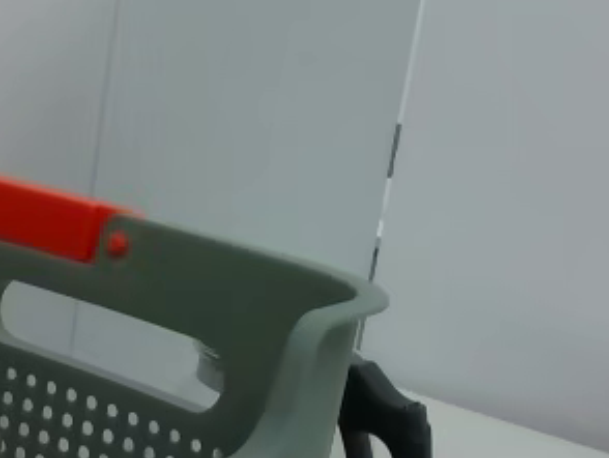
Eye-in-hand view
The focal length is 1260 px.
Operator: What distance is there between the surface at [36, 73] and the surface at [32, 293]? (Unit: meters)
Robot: Close to 0.118 m.
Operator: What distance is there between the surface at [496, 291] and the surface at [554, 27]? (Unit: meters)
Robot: Close to 0.198 m.
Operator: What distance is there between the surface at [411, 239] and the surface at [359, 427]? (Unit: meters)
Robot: Close to 0.429 m.
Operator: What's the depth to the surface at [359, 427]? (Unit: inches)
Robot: 23.0 in or so.
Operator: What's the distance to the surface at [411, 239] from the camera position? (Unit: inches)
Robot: About 39.4 in.
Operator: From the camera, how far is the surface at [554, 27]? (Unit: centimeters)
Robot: Depth: 93.9 cm.
